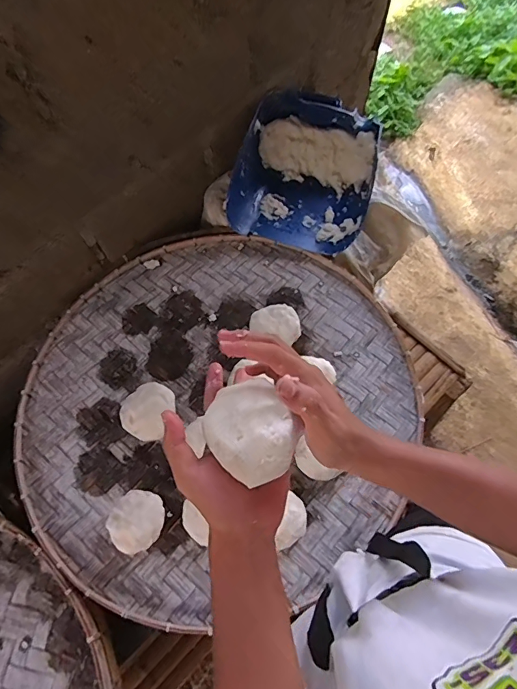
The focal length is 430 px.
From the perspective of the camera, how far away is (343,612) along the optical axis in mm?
474

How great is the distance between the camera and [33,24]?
0.52 m

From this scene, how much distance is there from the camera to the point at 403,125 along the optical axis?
1784mm

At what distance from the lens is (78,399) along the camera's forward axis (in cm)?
81.1

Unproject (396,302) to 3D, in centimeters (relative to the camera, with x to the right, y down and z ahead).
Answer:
(48.8, -15.2, 151.6)

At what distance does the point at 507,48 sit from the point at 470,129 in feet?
1.17

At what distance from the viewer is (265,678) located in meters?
0.34

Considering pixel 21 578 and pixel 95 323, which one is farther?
pixel 95 323

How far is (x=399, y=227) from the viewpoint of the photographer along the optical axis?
1.00m

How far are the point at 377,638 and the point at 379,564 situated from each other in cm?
26.3

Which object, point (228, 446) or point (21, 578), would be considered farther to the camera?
point (21, 578)

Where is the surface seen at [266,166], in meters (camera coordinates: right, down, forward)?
(0.019, -0.418, 0.995)

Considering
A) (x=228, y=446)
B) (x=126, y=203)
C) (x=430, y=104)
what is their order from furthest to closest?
(x=430, y=104) → (x=126, y=203) → (x=228, y=446)

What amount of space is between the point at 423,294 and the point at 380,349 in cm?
84.2

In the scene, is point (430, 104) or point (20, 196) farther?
point (430, 104)

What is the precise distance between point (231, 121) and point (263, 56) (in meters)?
0.14

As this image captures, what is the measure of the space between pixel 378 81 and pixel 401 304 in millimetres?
1009

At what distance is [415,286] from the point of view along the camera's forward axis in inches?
61.43

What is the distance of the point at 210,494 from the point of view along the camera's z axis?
372mm

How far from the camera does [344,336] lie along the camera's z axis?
0.83 meters

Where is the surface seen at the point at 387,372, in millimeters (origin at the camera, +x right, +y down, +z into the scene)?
(240, 51, 800)

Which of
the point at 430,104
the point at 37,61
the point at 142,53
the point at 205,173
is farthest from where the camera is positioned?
the point at 430,104

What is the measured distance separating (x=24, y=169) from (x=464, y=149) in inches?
68.00
